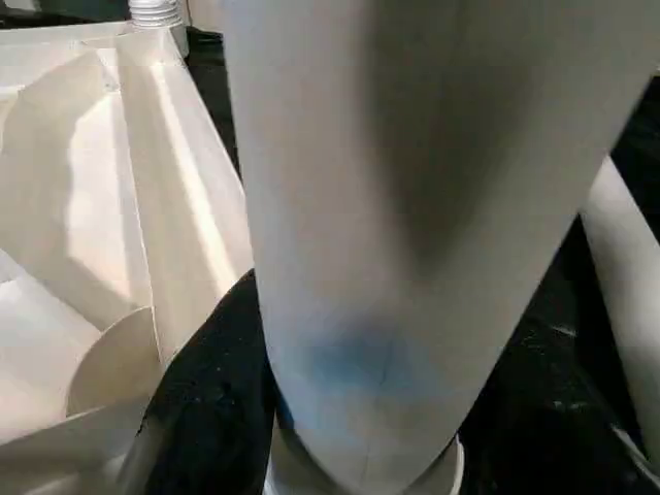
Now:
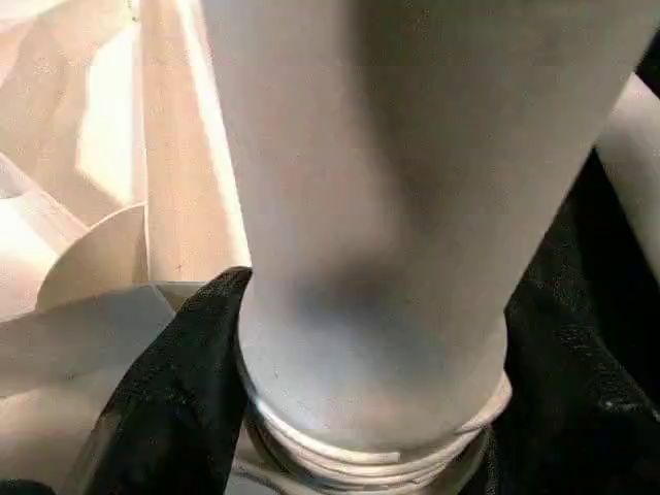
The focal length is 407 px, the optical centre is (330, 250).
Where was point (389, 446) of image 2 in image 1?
out of view
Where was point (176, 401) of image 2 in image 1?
on the gripper
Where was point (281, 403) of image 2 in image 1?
out of view
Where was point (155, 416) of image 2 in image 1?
on the gripper
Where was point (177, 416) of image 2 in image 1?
on the gripper
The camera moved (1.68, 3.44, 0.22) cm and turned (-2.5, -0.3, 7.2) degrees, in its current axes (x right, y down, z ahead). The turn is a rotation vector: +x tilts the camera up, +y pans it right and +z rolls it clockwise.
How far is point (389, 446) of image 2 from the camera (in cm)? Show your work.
Same point in image 1: out of view, so can't triangulate
Depth ≈ 7.6 cm
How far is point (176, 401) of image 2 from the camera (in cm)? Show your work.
Same point in image 1: it moves with the camera, so can't triangulate
Depth ≈ 6.5 cm
